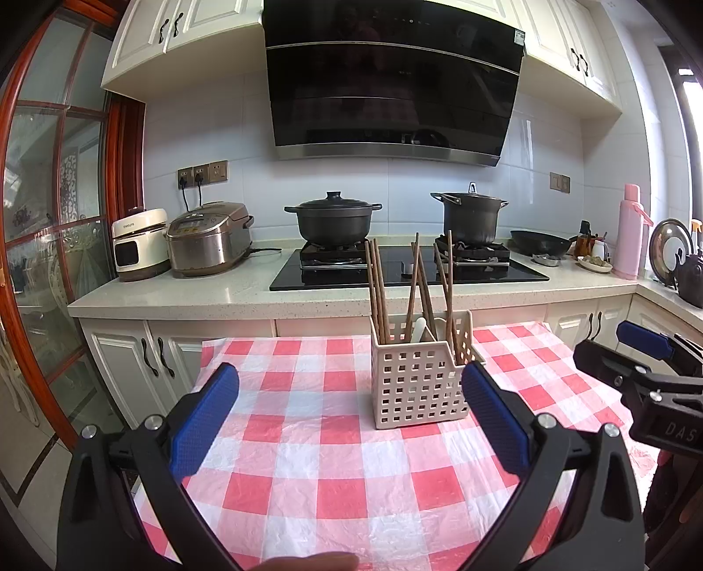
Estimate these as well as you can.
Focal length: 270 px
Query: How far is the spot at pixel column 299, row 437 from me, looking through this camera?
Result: about 334 mm
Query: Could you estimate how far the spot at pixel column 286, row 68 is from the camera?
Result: about 645 mm
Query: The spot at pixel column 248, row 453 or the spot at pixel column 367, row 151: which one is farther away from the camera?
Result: the spot at pixel column 367, row 151
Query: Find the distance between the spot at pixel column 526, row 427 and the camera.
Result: about 64 mm
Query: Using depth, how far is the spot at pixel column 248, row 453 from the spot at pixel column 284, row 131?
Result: about 953 mm
